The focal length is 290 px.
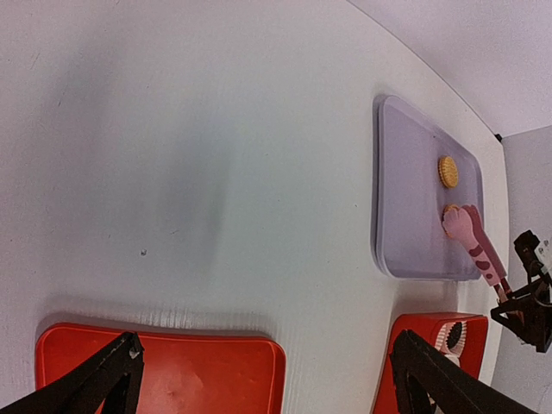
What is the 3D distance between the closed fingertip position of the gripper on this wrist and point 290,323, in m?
0.150

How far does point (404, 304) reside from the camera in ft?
1.010

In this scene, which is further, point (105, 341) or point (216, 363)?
point (216, 363)

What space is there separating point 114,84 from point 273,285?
200 mm

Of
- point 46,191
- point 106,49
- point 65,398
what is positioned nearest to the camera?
point 65,398

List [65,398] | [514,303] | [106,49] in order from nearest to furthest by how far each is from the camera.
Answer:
[65,398] → [106,49] → [514,303]

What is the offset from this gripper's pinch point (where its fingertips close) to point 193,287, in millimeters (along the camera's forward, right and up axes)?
(106, -53, -8)

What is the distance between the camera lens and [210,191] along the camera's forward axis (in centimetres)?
21.5

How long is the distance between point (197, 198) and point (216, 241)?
34mm

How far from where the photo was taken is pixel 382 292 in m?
0.291

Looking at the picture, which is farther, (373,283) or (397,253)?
(397,253)

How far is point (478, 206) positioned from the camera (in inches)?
17.36

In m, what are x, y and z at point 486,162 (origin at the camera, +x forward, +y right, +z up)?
(0.504, 0.467, 0.084)

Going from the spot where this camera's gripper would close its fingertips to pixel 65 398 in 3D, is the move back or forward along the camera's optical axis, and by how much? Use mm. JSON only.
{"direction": "back", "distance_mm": 44}

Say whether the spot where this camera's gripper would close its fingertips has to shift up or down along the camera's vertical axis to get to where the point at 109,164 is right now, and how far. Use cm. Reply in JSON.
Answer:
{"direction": "up", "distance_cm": 7.9}

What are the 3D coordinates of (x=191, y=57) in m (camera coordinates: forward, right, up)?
(0.220, -0.064, 0.121)

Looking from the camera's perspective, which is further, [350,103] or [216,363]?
[350,103]

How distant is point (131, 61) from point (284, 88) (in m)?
0.139

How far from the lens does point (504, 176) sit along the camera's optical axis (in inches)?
22.68

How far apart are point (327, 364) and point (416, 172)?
0.253 metres

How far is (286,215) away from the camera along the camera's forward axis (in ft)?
0.801

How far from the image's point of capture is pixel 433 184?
0.363m

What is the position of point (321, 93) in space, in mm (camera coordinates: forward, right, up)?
(283, 55, 111)

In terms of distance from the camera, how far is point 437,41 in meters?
0.386

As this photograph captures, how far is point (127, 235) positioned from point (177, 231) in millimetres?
36

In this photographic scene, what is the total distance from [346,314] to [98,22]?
1.128 ft

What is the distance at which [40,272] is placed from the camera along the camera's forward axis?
0.149 meters
